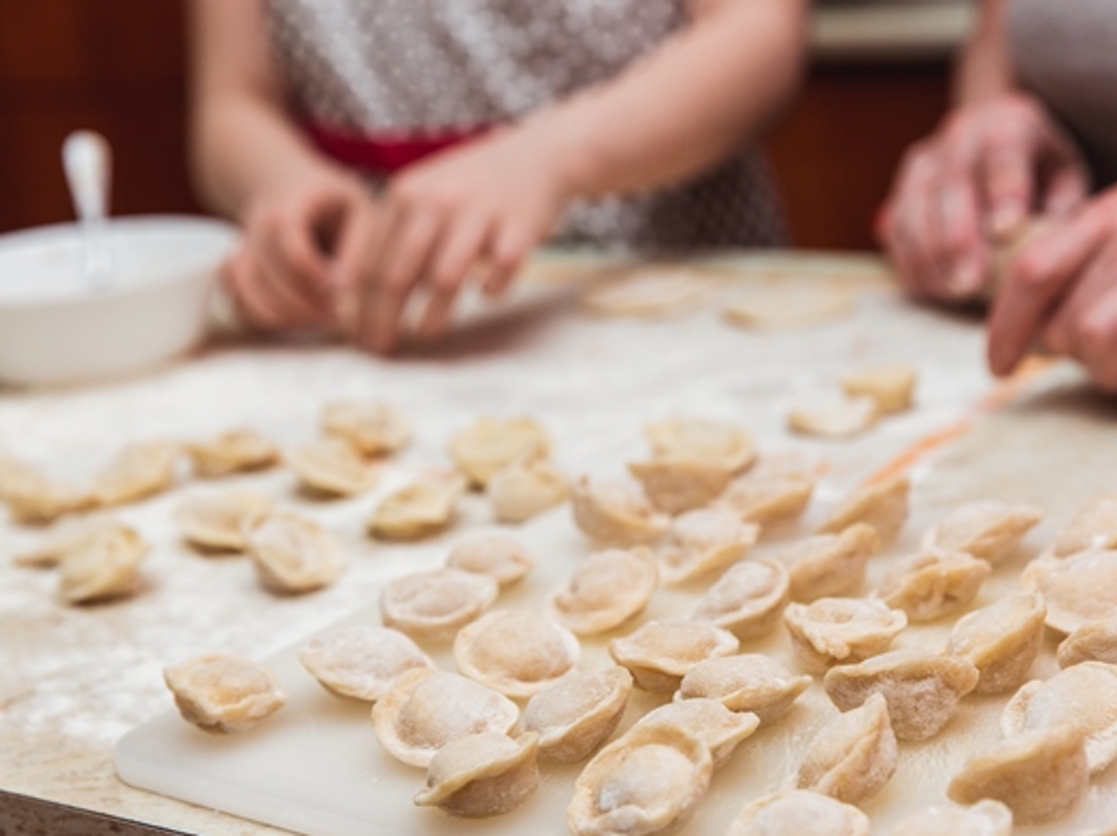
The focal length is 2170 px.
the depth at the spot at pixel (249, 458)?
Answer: Approx. 39.1 inches.
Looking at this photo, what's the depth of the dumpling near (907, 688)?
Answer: Approx. 29.1 inches.
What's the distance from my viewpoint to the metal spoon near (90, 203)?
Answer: Approx. 45.9 inches.
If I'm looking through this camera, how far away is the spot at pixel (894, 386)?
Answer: Approx. 39.3 inches.
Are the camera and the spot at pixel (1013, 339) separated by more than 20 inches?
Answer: Yes.
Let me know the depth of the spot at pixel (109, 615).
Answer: Approx. 34.0 inches.
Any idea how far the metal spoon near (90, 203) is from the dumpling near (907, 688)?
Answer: Approx. 24.1 inches.
